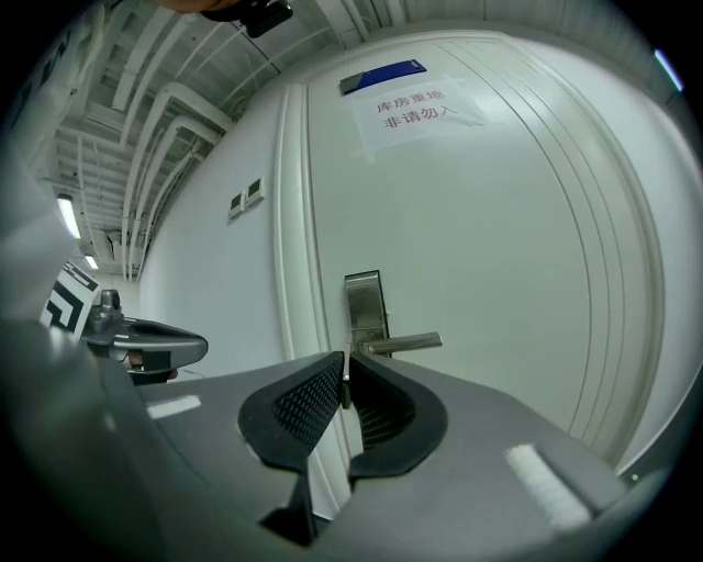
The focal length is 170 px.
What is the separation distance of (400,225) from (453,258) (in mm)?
109

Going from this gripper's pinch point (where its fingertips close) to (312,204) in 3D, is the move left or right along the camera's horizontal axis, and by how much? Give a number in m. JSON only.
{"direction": "left", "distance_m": 0.088}

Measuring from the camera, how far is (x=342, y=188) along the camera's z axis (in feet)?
1.103

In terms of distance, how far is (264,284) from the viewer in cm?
41.2

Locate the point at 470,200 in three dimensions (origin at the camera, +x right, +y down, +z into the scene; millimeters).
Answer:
(208, -138, 241)

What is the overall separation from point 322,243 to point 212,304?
547 mm

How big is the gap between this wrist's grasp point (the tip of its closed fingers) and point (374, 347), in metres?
0.144

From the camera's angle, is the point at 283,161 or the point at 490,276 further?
the point at 283,161

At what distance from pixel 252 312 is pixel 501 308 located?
22.68 inches

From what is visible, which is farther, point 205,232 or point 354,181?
point 205,232

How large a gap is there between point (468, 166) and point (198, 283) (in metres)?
1.024

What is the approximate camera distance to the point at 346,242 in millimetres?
326

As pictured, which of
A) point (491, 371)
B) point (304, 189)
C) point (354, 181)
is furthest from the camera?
point (304, 189)

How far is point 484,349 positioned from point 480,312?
0.066 meters

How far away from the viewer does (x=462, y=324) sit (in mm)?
241

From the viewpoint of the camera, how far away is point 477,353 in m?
0.227

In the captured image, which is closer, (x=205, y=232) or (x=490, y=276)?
(x=490, y=276)

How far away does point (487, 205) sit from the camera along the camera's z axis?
0.230 meters

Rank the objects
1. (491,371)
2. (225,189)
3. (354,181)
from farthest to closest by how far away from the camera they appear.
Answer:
(225,189), (354,181), (491,371)

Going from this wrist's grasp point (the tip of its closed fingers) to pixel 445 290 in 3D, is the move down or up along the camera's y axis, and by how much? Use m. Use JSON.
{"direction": "up", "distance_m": 0.033}

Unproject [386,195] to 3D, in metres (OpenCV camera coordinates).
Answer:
(0.064, -0.160, 0.299)

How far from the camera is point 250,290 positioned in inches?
17.11

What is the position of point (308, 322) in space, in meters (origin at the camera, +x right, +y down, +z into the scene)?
(-0.096, 0.095, 0.345)

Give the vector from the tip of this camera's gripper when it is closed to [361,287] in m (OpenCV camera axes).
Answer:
(0.024, -0.037, 0.194)

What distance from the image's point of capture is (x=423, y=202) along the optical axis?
0.895 ft

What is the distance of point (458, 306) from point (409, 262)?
0.112 meters

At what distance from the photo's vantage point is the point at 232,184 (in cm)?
53.4
